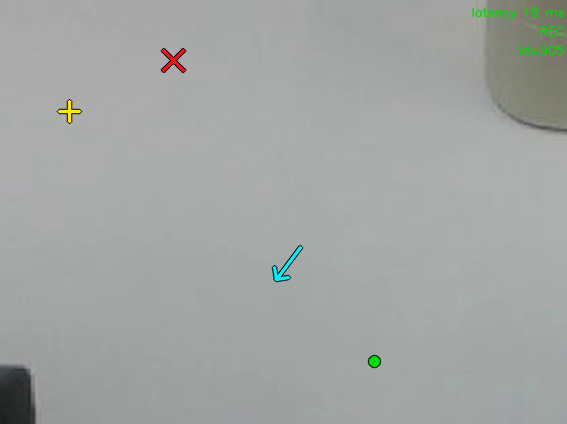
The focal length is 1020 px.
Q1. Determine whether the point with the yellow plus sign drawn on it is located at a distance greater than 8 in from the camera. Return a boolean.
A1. true

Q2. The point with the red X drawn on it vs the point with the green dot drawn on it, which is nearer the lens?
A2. the point with the green dot drawn on it

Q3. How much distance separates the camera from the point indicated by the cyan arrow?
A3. 16.5 in

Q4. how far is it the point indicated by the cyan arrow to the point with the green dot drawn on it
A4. 2.1 in

